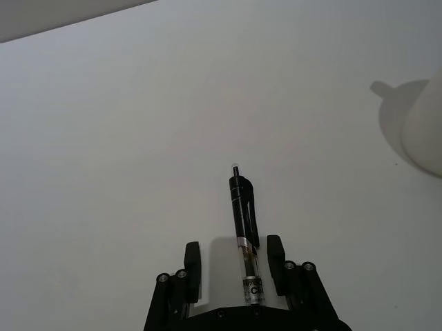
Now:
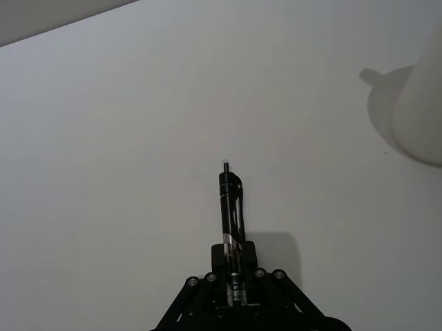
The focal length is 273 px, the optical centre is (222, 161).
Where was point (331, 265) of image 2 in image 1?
[342, 275]
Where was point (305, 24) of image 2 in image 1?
[317, 32]
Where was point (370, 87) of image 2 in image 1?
[381, 99]
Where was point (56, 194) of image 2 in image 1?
[58, 192]
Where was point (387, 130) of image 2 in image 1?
[397, 142]
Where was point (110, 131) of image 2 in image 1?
[117, 129]
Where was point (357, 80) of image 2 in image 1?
[368, 91]
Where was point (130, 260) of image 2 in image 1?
[135, 264]
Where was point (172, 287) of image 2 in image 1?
hidden
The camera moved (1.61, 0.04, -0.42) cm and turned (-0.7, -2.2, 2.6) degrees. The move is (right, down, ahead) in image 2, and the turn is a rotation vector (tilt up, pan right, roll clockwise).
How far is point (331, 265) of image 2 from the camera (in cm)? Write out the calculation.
Same point in image 1: (342, 275)
Lens distortion: small
Corrected for the turn = (342, 275) rotated by (0.7, 2.2, -2.6) degrees = (359, 267)
Parallax in x = 359 - 331 = 28 px
Pixels from centre = 359 - 222 = 137 px
Depth = (focal length · move right - pixels from centre · move ahead) / parallax = (273 · 1.61 - 137 · (-0.42)) / 28 = (439.53 - (-57.54)) / 28 = 497.07 / 28 = 17.8 cm
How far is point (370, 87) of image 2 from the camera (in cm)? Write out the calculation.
Same point in image 1: (381, 99)
Lens distortion: small
Corrected for the turn = (381, 99) rotated by (0.7, 2.2, -2.6) degrees = (393, 86)
Parallax in x = 393 - 370 = 23 px
Pixels from centre = 393 - 222 = 171 px
Depth = (focal length · move right - pixels from centre · move ahead) / parallax = (273 · 1.61 - 171 · (-0.42)) / 23 = (439.53 - (-71.82)) / 23 = 511.35 / 23 = 22.2 cm
